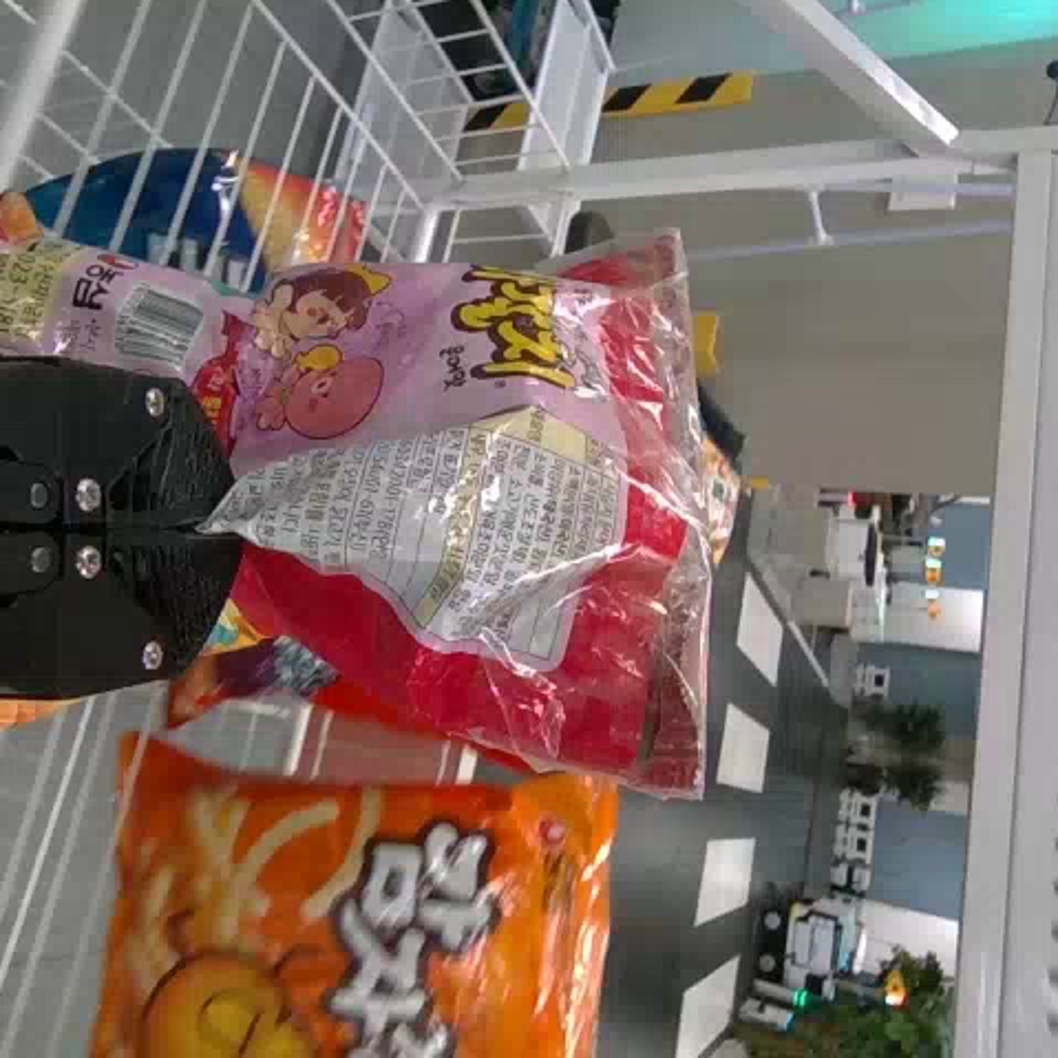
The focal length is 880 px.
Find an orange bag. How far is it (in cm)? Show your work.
Position in the image: (297, 919)
Edge pixels: (119, 896), (606, 940)
Span in pixels = sqrt((606 - 119)**2 + (940 - 896)**2) = 489 px
Actual span ~ 21.1 cm
Depth = focal length * actual span / span in pixels = 880 * 21.1 / 489 = 38.0 cm
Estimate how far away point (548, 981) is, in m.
0.362
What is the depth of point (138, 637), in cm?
13.8
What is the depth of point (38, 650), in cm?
11.9
